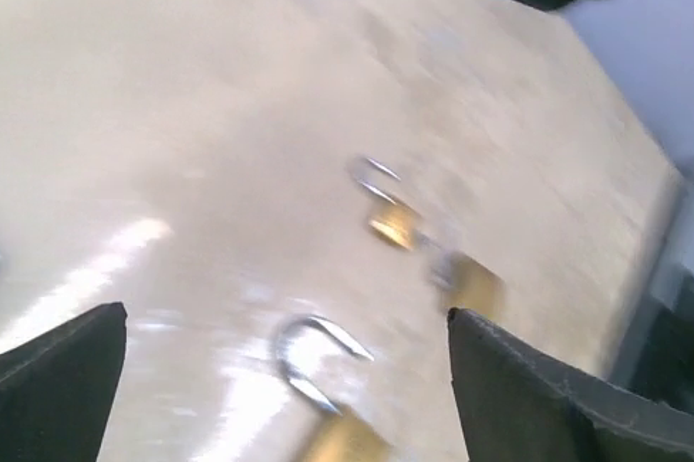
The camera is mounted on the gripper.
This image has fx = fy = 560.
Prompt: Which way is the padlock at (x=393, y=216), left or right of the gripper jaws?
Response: right

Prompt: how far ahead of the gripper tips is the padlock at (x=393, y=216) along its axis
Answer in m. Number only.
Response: 0.229

